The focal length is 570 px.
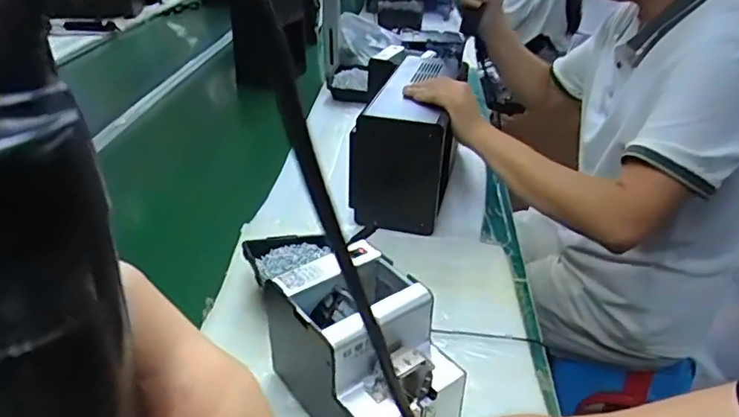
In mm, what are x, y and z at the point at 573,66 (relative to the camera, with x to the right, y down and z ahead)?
(392, -272, 1102)

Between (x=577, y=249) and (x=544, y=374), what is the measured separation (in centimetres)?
41.2

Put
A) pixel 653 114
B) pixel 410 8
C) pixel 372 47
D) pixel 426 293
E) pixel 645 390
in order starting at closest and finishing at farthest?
pixel 426 293, pixel 653 114, pixel 645 390, pixel 372 47, pixel 410 8

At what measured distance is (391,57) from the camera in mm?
1402

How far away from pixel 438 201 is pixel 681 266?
1.362 feet

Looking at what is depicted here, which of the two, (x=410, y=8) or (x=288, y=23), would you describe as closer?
(x=288, y=23)

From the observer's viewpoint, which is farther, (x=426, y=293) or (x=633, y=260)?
(x=633, y=260)

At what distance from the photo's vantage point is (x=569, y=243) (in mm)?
1057

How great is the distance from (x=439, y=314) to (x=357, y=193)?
274 mm

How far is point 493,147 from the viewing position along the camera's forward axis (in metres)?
0.88

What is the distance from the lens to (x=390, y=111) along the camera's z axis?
0.87 m

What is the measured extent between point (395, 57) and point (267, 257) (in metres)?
0.79

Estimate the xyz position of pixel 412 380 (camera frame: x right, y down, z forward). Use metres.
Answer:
(0.042, 0.167, 0.556)

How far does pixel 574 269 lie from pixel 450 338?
1.502 ft

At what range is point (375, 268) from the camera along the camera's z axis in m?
0.63

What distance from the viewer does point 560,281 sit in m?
1.14

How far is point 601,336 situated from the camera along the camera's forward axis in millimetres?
1051

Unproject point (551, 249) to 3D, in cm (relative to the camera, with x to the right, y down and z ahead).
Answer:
(37.0, 8.3, 116.9)

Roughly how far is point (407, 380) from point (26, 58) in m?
0.51

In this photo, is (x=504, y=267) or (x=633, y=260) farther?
(x=633, y=260)

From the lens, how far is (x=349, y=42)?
5.765 ft

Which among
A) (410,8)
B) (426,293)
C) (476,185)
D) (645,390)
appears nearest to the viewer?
(426,293)

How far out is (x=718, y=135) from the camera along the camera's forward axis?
2.480 ft
